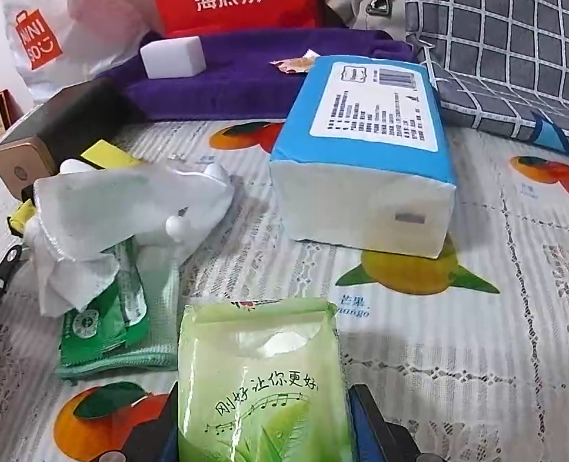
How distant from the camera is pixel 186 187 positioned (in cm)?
20.9

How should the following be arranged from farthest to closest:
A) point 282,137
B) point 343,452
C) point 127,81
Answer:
point 127,81 > point 282,137 > point 343,452

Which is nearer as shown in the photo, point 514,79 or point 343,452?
point 343,452

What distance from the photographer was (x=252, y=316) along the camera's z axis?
0.109 m

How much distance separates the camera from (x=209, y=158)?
11.10 inches

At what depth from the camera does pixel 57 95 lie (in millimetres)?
311

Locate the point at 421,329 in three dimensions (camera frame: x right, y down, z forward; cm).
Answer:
(6.5, 4.4, 15.8)

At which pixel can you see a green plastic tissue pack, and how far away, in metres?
[264, 428], 0.084 metres

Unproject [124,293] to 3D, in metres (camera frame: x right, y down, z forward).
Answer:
(-0.078, 0.028, 0.164)

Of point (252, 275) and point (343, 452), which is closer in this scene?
point (343, 452)

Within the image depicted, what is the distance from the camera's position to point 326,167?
164 millimetres

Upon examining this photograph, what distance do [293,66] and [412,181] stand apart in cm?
27.7

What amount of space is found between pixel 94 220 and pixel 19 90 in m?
0.859

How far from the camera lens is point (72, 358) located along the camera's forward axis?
0.485ft

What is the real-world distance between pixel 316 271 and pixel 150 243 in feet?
0.291

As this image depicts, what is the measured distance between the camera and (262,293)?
18.1cm

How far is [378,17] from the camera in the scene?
1.326 ft

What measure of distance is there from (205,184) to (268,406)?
0.508 feet
